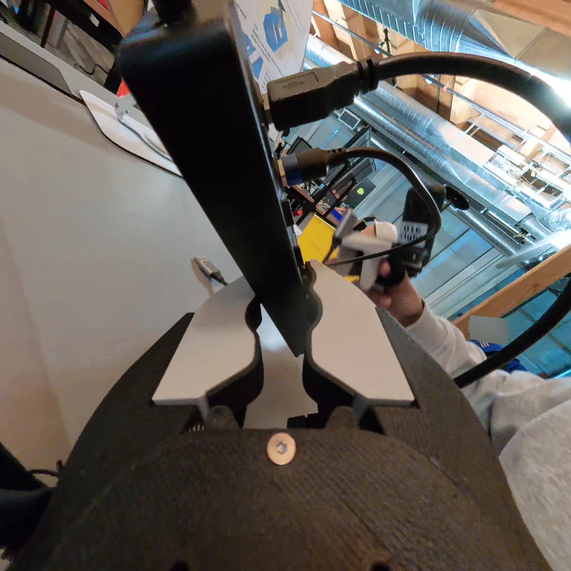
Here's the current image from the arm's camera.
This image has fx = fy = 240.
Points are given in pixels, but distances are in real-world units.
The straight-line distance between the spot at 118,311 and the spot at 258,247 is 0.148m.
The straight-line distance between the spot at 55,316 and the spot at 452,350 is 0.448m.
The straight-line distance between the spot at 476,134 and the spot at 262,558 is 6.065m.
The spot at 258,247 is at a depth of 0.076m.
The spot at 262,558 appears at a camera distance of 0.037m.
